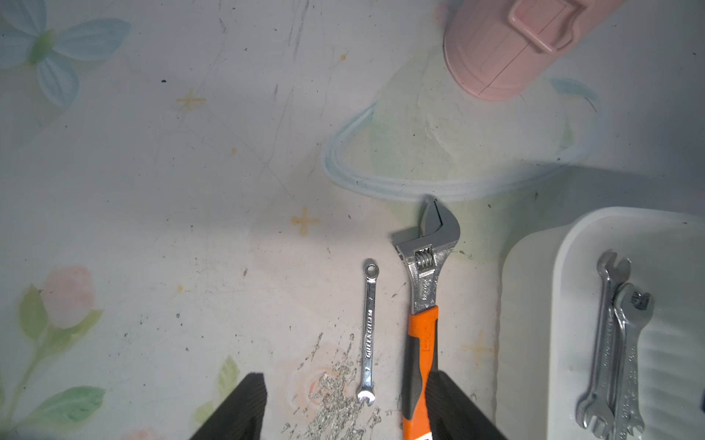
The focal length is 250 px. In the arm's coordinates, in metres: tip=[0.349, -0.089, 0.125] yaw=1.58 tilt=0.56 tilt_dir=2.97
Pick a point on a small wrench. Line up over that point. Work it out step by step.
Small wrench: pixel (365, 395)
Spot straight below the gripper: (331, 307)
Offset right in the picture ≈ 0.028 m
Offset up in the picture ≈ -0.068 m
Picture right, in the arm's axes = (cos(yaw), sin(yaw)) = (cos(1.58), sin(1.58)) = (-0.009, 1.000)
Picture up, in the arm's axes = (-sin(yaw), cos(yaw)) = (-1.000, -0.009)
Move = offset right × picture right + offset up × picture up = 0.028 × (-0.009, 1.000) + (-0.068) × (-1.000, -0.009) = (0.068, 0.029) m
Target = tip + move = (0.349, -0.089) + (0.068, 0.029) = (0.417, -0.060) m
Distance to move = √(0.068² + 0.029²) = 0.074 m
Lined up before the move (within 0.02 m)? 0.074 ≥ 0.02, so no
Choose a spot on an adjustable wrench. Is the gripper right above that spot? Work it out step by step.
Adjustable wrench: pixel (424, 252)
Spot straight below the gripper: (331, 307)
Offset right in the picture ≈ 0.077 m
Offset up in the picture ≈ 0.042 m
Picture right, in the arm's axes = (cos(yaw), sin(yaw)) = (cos(1.58), sin(1.58)) = (-0.009, 1.000)
Picture up, in the arm's axes = (-sin(yaw), cos(yaw)) = (-1.000, -0.009)
Move = offset right × picture right + offset up × picture up = 0.077 × (-0.009, 1.000) + 0.042 × (-1.000, -0.009) = (-0.043, 0.077) m
Target = tip + move = (0.349, -0.089) + (-0.043, 0.077) = (0.306, -0.012) m
Distance to move = √((-0.043)² + 0.077²) = 0.088 m
Lined up (within 0.02 m)? 0.088 ≥ 0.02, so no
